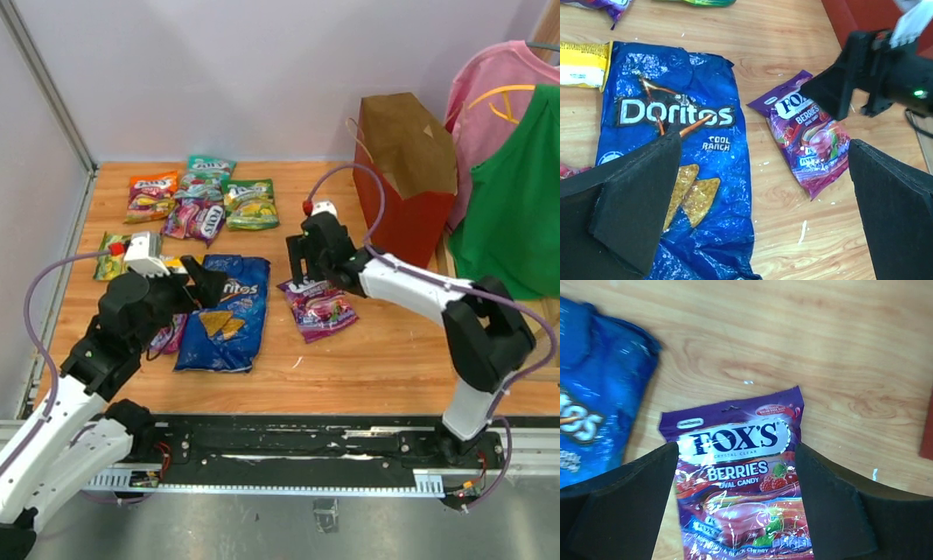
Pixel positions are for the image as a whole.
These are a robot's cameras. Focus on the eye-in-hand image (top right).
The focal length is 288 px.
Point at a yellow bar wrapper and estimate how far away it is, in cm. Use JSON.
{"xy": [566, 63], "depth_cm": 30.6}
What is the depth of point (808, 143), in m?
0.425
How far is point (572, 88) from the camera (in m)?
0.320
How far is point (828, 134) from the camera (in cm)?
45.3
